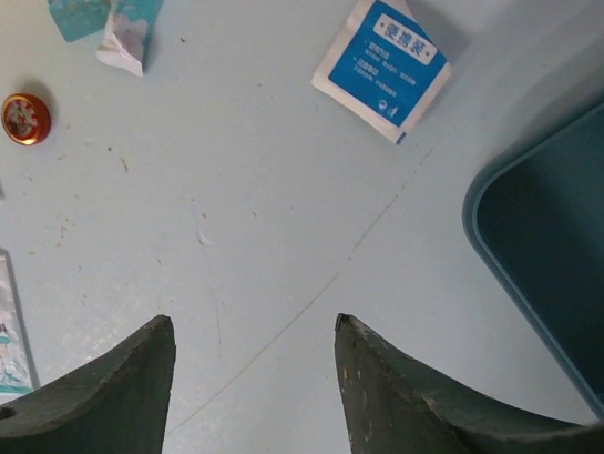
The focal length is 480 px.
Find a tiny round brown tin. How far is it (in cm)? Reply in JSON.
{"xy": [24, 111], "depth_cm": 24.3}
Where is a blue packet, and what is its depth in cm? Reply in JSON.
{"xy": [384, 71], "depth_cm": 19.6}
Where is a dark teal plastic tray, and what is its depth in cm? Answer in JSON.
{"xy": [592, 215], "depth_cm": 19.8}
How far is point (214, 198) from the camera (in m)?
0.240
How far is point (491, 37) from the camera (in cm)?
18.9
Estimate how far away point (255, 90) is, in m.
0.218
